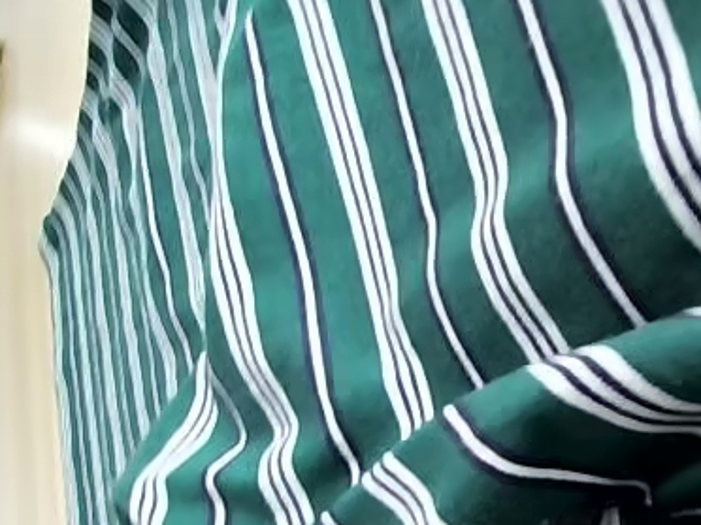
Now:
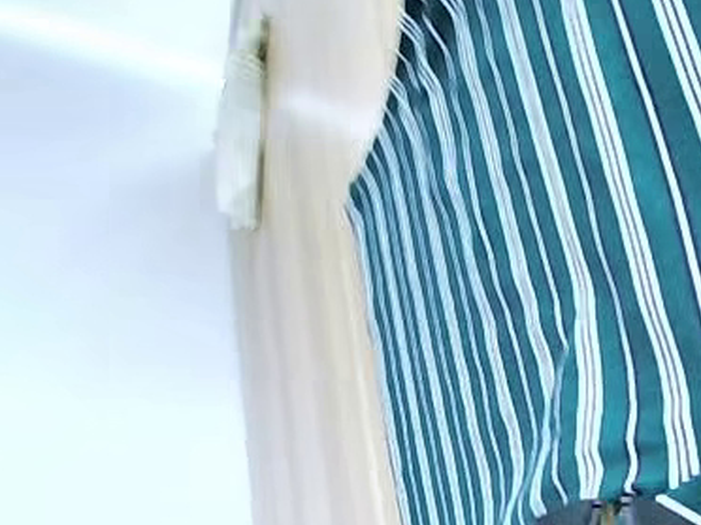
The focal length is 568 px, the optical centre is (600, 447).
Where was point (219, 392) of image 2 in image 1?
out of view
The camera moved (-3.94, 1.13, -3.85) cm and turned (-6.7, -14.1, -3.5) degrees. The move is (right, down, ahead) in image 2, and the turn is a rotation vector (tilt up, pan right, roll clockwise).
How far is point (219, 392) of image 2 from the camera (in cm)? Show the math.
In image 1: out of view, so can't triangulate
Depth: about 73.8 cm
